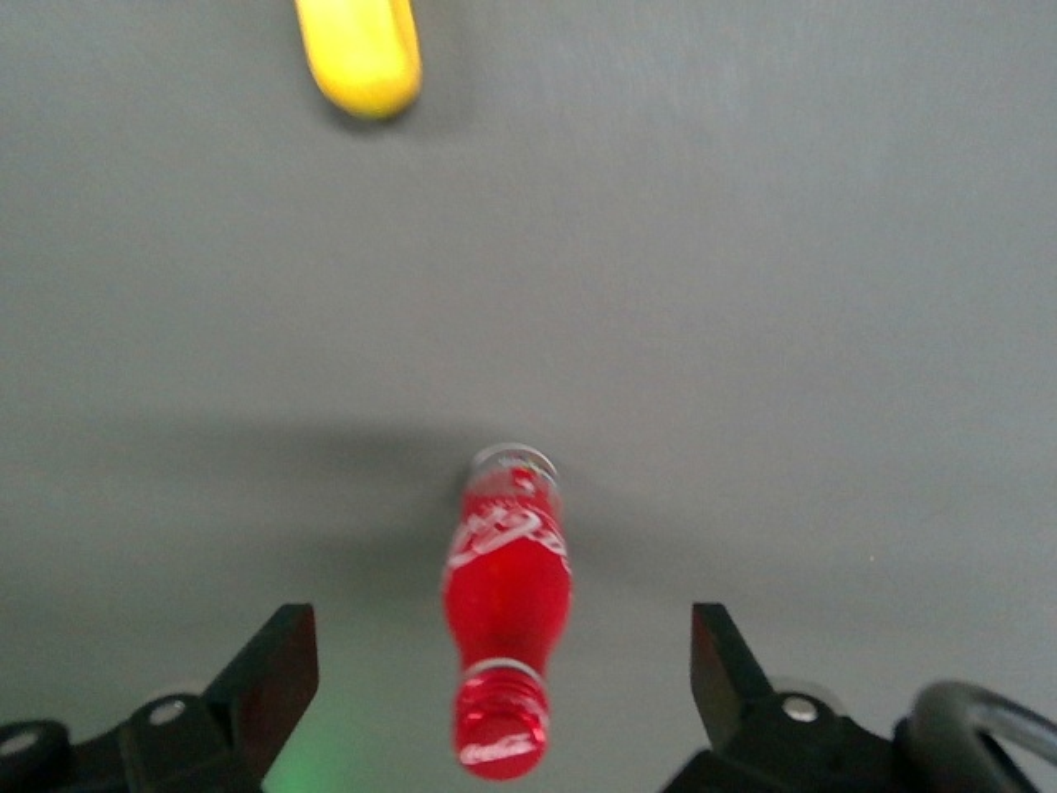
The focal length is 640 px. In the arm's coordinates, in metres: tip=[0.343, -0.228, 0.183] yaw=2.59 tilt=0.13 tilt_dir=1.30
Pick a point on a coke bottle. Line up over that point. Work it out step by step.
Coke bottle: at (509, 603)
Spot straight below the gripper: (505, 410)
Gap right in the image ≈ 0.002 m
Gap up in the image ≈ -0.022 m
Image right, in the arm's axes = (cos(yaw), sin(yaw)) = (cos(2.59), sin(2.59)) = (-0.852, 0.524)
Image up, in the arm's axes = (-sin(yaw), cos(yaw)) = (-0.524, -0.852)
Move = gap right × image right + gap up × image up = 0.002 × (-0.852, 0.524) + (-0.022) × (-0.524, -0.852) = (0.010, 0.020) m
New position = tip + move = (0.343, -0.228) + (0.010, 0.020) = (0.353, -0.208) m
Distance to move = √(0.010² + 0.020²) = 0.022 m
Lined up already (within 0.02 m)? 0.022 ≥ 0.02, so no
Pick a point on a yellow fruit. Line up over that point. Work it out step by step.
Yellow fruit: at (360, 55)
Spot straight below the gripper: (505, 410)
Gap right in the image ≈ -0.053 m
Gap up in the image ≈ 0.163 m
Image right, in the arm's axes = (cos(yaw), sin(yaw)) = (cos(2.59), sin(2.59)) = (-0.852, 0.524)
Image up, in the arm's axes = (-sin(yaw), cos(yaw)) = (-0.524, -0.852)
Move = gap right × image right + gap up × image up = -0.053 × (-0.852, 0.524) + 0.163 × (-0.524, -0.852) = (-0.040, -0.167) m
New position = tip + move = (0.343, -0.228) + (-0.040, -0.167) = (0.303, -0.395) m
Distance to move = √((-0.040)² + (-0.167)²) = 0.172 m
Lined up already (within 0.02 m)? 0.172 ≥ 0.02, so no
